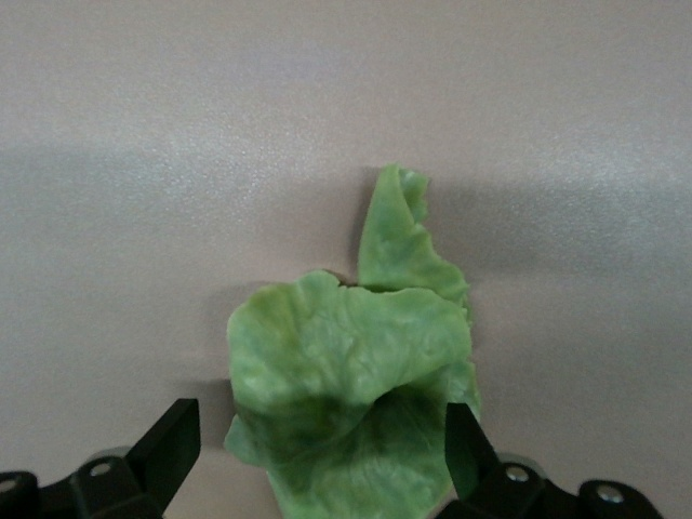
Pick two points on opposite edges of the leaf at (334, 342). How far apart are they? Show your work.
Actual span ≈ 8.0 cm
Edges: (228, 342), (470, 342)
Apparent span = 470 - 228 = 242 px
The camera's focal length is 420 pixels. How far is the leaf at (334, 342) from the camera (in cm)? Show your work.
Depth = focal length · actual span / apparent span = 420 · 8.0 / 242 = 13.9 cm
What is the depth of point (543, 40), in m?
0.14
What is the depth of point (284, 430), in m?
0.14
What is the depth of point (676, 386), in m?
0.15
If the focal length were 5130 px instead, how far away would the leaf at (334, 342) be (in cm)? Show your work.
Depth = focal length · actual span / apparent span = 5130 · 8.0 / 242 = 169.6 cm
